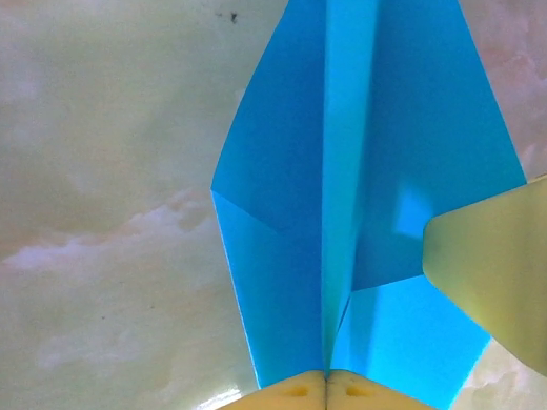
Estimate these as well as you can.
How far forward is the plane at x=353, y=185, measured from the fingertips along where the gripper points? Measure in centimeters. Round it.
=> 2 cm
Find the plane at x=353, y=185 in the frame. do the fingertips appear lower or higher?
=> lower
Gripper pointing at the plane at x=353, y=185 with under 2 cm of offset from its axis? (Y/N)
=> N
